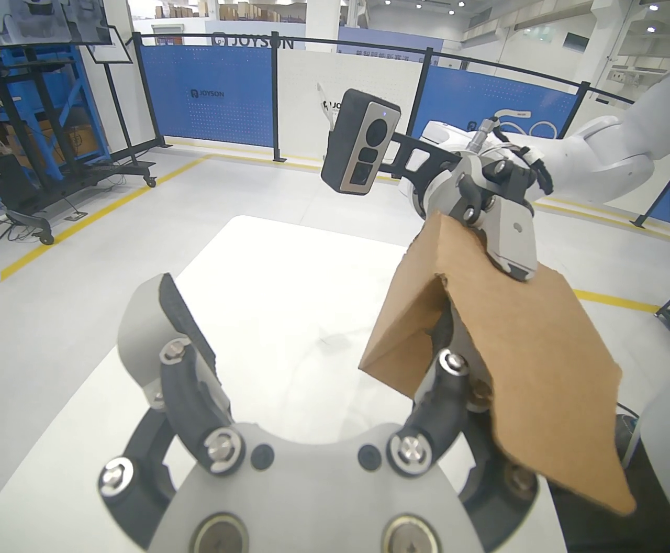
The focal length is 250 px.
Input: Range to the carton at column 523, row 362?
Output: 0.08 m.
Input: Are the camera and the spot at pixel column 318, row 155 separated by more than 1 m?
Output: Yep.
Input: Estimate how far the spot at pixel column 571, row 369 lies from the carton at column 523, row 362 in the physical scene.
Output: 0.02 m.
Input: Let me check the distance from the spot at pixel column 318, row 155 to the spot at pixel column 382, row 190.
Output: 0.93 m.
Input: Of the spot at pixel column 382, row 190 and the spot at pixel column 291, row 308, which has the smaller depth?
Output: The spot at pixel column 291, row 308.
Input: So how far away from us is the spot at pixel column 305, row 164 in this picture?
Output: 2.96 m.
Input: Let me check the distance from the spot at pixel column 305, row 164 to the spot at pixel column 187, row 107.
Output: 1.51 m.
